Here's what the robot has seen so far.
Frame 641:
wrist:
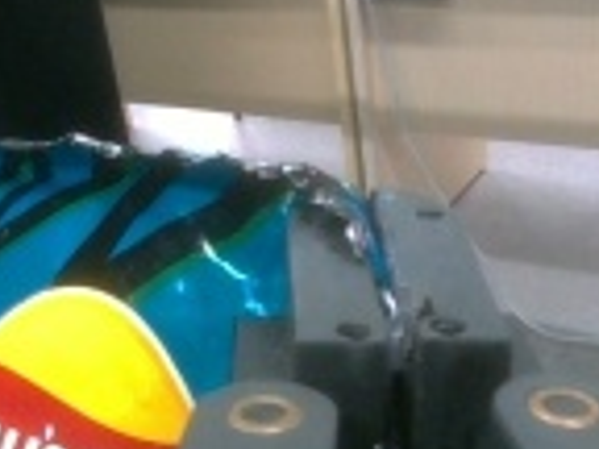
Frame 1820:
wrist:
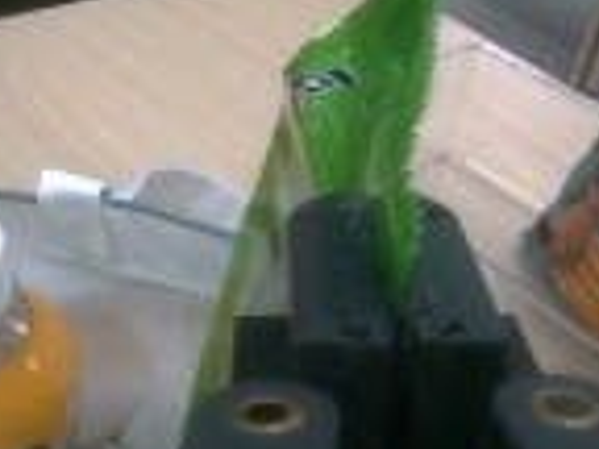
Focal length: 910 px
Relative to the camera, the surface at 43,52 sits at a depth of 60.3 centimetres.
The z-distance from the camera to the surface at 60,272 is 33.4 centimetres.
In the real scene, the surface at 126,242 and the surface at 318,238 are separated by 20.1 centimetres, point to point.
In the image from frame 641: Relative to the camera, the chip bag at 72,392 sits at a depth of 13.5 centimetres.
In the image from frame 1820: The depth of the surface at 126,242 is 29.2 centimetres.
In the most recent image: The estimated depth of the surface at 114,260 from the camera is 30.0 centimetres.
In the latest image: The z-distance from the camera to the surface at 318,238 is 10.0 centimetres.
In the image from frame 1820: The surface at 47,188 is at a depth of 29.0 centimetres.
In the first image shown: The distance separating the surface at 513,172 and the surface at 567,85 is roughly 72.9 centimetres.
